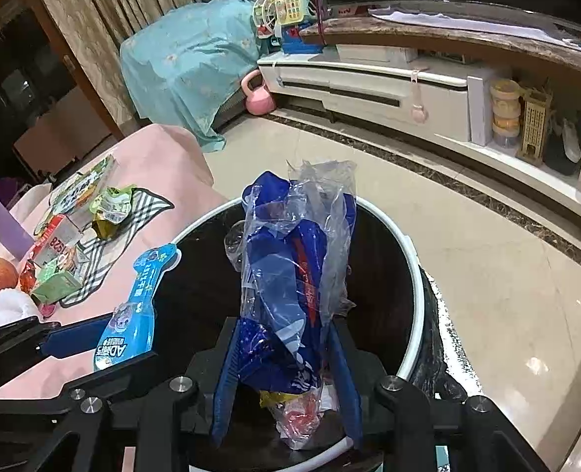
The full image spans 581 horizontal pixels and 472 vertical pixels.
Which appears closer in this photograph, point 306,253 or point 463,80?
point 306,253

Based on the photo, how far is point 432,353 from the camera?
12.7cm

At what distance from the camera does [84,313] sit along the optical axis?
0.871ft

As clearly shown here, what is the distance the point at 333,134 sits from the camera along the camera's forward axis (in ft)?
4.117

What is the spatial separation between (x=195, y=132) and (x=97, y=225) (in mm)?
1357

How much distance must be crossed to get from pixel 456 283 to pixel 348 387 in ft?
2.252

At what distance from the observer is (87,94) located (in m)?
1.931

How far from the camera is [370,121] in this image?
108.6cm

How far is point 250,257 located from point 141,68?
2070mm

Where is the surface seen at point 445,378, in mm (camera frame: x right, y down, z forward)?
(91, 82, 147)

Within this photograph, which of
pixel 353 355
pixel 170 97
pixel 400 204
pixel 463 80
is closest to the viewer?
pixel 353 355

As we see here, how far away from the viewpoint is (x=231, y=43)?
54.07 inches

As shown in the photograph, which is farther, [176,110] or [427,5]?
[176,110]

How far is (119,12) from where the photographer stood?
158.7 cm

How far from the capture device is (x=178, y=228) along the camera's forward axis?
0.322 metres

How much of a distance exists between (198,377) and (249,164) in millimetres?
1314

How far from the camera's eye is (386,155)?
1.041 metres

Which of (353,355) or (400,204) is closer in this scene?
(353,355)

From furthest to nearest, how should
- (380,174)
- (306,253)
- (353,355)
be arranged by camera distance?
(380,174)
(306,253)
(353,355)

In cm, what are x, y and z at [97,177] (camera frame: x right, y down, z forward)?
(-34.5, -10.9, 46.3)

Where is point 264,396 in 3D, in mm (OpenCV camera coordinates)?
(-10, 66, 113)

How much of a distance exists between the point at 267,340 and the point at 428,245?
73.9 cm

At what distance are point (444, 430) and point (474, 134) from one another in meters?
0.925
